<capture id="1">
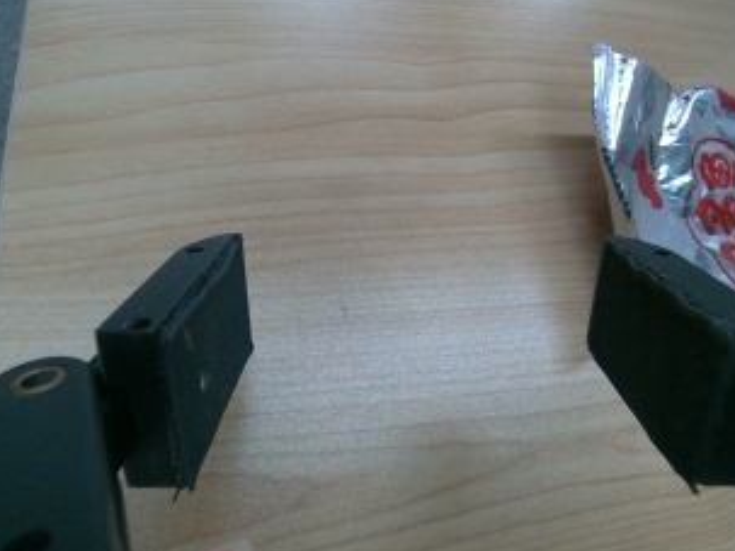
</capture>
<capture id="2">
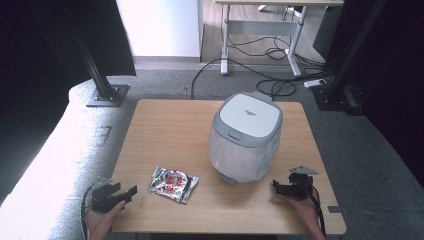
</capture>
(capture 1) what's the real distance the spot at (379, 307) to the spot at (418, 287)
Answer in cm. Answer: 1.3 centimeters
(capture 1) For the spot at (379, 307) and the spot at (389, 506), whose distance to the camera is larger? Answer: the spot at (379, 307)
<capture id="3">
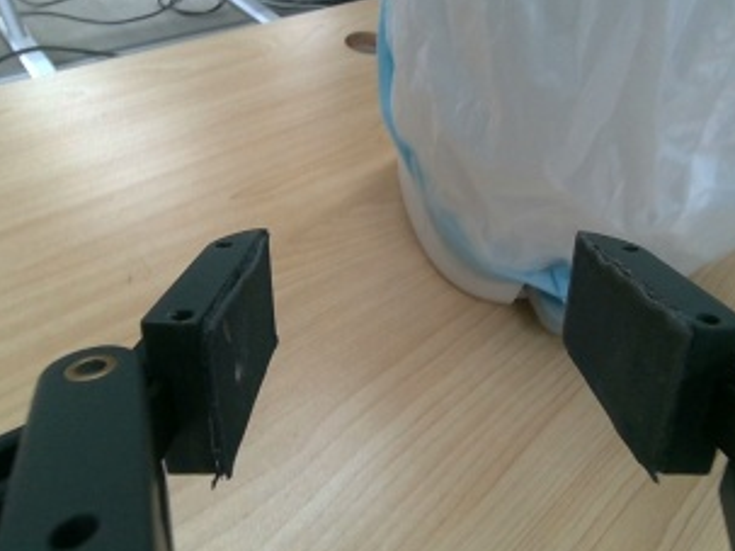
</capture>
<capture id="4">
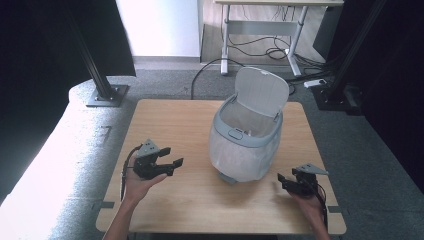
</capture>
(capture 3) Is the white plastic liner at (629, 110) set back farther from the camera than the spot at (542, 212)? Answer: no
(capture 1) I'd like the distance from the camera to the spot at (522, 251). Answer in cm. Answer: 15.7 centimeters
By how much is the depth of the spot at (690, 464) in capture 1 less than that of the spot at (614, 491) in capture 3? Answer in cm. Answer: 16.3 centimeters
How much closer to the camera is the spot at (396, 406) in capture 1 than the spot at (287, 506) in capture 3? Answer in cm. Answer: 10.0 centimeters
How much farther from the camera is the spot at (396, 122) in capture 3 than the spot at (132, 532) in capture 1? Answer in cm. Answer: 17.3 centimeters
